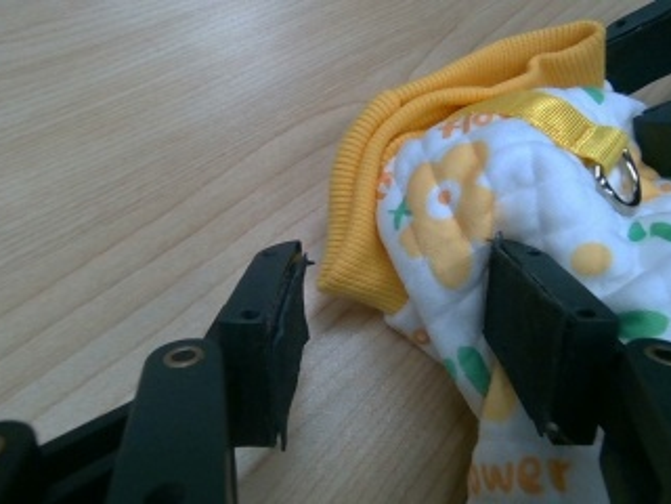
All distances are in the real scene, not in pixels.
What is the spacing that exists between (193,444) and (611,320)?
2.34 inches

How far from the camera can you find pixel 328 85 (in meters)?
0.177

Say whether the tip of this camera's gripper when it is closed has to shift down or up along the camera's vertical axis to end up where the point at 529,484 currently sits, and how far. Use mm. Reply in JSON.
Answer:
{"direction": "down", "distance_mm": 33}

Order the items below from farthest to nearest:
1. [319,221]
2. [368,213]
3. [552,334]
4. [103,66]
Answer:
1. [103,66]
2. [319,221]
3. [368,213]
4. [552,334]

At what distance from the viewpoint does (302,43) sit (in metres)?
0.188

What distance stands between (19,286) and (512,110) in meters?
0.141

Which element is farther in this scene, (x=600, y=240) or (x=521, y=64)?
(x=521, y=64)

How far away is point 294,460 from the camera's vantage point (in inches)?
4.49

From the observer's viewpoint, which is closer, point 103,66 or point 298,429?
point 298,429

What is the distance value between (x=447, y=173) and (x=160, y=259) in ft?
0.283

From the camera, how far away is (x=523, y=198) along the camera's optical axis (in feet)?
0.314

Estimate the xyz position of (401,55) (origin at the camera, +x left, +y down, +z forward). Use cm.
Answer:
(-2.8, -8.2, 19.0)

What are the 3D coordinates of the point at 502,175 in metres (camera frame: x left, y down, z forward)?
(-0.038, -0.017, 0.102)

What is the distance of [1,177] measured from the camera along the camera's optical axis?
14.5 cm

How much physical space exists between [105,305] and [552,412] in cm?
11.5

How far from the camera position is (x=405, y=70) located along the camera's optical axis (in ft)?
0.610

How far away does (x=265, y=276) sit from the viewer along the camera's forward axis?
84 mm

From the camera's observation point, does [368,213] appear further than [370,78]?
No

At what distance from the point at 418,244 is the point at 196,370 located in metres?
0.065

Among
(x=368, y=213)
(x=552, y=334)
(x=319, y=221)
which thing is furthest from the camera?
(x=319, y=221)

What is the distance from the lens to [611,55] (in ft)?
0.470

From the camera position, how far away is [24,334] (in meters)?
0.123

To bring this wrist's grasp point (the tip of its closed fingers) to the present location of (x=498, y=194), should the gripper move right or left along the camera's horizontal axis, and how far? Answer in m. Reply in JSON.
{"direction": "right", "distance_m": 0.023}

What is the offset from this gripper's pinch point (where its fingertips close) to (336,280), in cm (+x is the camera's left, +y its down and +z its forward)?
(1.3, 0.0, 1.0)

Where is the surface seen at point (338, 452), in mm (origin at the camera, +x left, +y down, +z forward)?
(-1, 51, 116)

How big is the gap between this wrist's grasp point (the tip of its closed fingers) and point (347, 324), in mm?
25

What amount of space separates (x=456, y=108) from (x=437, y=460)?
9.6cm
